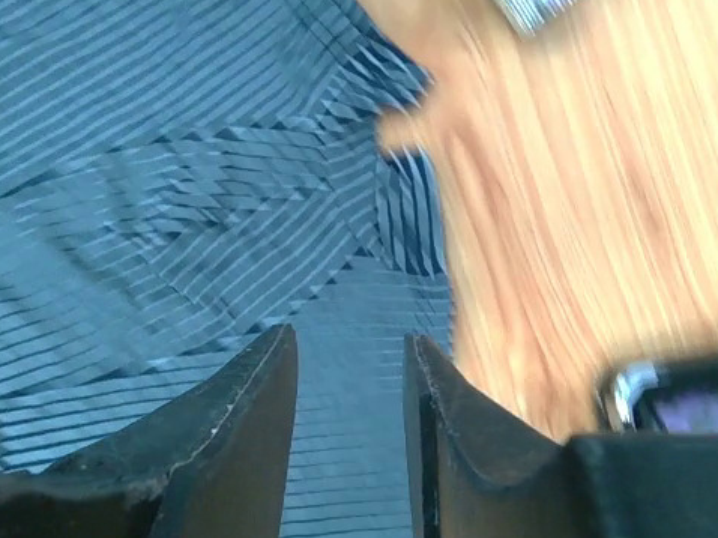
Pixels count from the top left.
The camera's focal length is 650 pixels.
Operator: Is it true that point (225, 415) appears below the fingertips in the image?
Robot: Yes.
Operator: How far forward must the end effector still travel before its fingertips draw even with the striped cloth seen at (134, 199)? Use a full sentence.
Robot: The striped cloth seen at (134, 199) lies ahead of the gripper tips, along the gripper axis, by 130 millimetres.
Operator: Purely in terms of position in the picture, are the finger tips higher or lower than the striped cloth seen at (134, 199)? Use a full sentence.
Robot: The finger tips are lower in the picture.
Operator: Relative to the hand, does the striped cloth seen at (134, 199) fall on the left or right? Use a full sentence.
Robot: Horizontally, the striped cloth seen at (134, 199) is offset from the gripper to the left.
